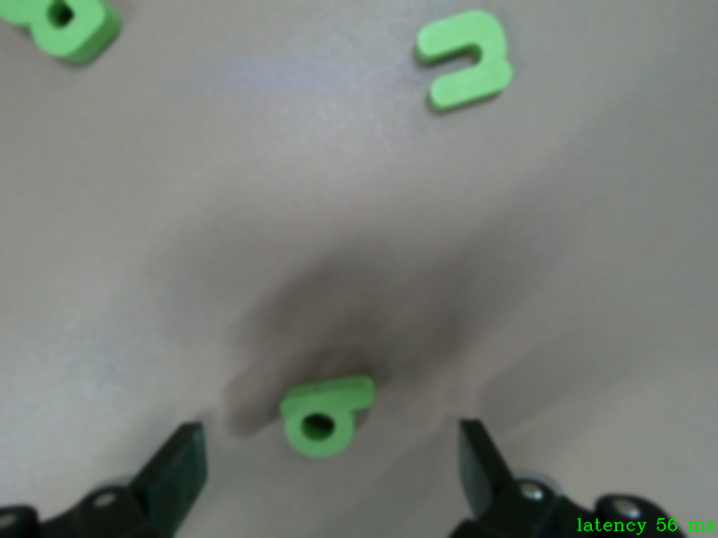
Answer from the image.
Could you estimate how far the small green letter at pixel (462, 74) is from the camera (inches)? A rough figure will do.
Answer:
Somewhere near 5 in.
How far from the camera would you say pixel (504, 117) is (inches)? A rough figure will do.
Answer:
I'd say 5 in.
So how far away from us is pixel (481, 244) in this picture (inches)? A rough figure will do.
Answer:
Close to 6 in.
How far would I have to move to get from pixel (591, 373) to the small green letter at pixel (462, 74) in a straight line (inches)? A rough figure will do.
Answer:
Best guess: 4 in.
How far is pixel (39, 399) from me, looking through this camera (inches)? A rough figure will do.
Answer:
Depth: 6 in.
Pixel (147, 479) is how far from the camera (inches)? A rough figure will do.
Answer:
That's 5 in.
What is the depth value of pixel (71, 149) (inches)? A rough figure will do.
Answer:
5 in from the camera.
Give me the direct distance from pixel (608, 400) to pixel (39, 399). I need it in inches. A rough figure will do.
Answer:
I get 8 in.
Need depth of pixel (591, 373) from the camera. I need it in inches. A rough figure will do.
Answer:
About 6 in from the camera.
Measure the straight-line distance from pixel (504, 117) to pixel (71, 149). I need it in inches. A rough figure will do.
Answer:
approx 5 in
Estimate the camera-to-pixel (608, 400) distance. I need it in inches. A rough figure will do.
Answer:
6 in or so.
